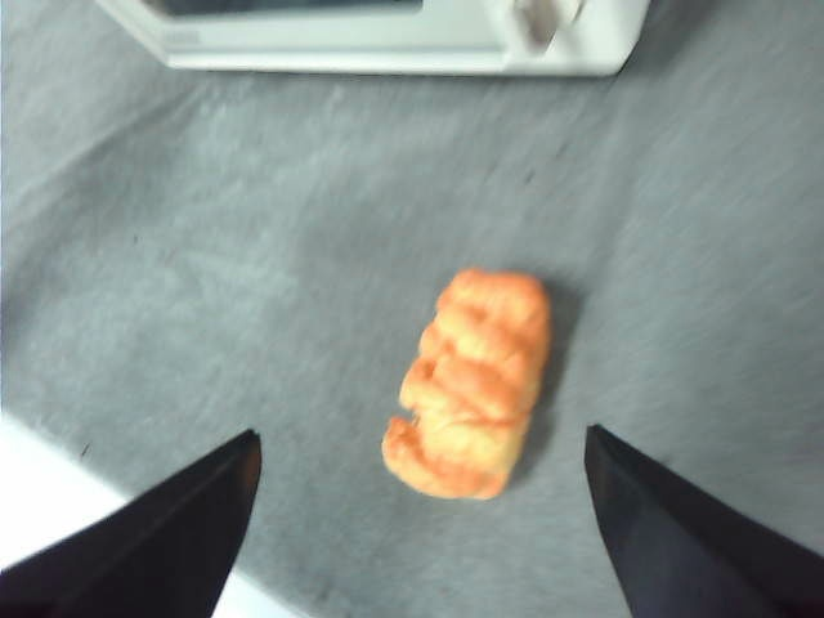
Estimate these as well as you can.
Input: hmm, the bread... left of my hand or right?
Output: right
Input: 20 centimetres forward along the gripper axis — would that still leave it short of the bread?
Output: no
